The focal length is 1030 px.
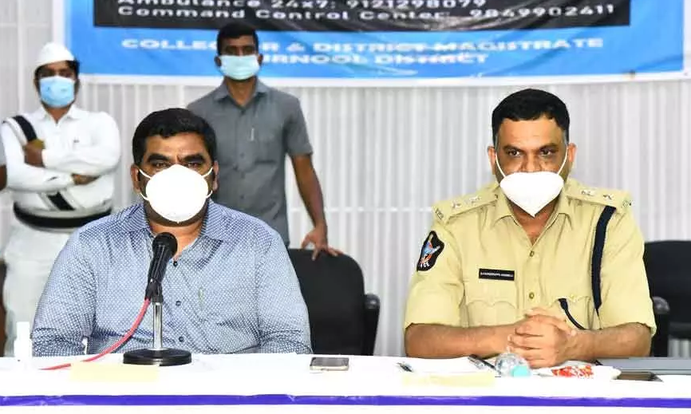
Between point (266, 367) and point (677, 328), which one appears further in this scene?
point (677, 328)

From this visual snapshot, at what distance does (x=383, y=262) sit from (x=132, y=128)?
1465mm

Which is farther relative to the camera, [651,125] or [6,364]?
[651,125]

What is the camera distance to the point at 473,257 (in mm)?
2677

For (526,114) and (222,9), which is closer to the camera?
(526,114)

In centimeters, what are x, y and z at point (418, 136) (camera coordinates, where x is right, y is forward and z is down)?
(38, 532, -37)

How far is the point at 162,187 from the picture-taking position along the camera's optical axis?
2504 mm

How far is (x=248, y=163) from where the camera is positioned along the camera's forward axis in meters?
4.39

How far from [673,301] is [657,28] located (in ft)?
4.34

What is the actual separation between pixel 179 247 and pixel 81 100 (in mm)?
2884

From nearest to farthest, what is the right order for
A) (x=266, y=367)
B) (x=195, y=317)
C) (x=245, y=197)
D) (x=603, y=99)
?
(x=266, y=367)
(x=195, y=317)
(x=245, y=197)
(x=603, y=99)

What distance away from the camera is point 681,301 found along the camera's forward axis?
16.2 feet

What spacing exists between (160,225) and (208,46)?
8.73 feet

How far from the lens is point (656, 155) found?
5.23 m

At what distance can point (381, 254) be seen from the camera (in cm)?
540

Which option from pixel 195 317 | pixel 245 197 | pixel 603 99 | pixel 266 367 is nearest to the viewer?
pixel 266 367

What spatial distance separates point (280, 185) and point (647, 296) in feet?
7.15

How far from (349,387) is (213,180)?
100cm

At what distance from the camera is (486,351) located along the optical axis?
7.75ft

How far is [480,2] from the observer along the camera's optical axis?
5.07 m

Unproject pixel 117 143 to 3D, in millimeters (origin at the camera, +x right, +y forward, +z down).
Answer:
(-977, 4437, -270)

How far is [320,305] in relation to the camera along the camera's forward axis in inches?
143

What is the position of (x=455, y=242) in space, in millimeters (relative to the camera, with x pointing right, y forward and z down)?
(288, 2714, 94)
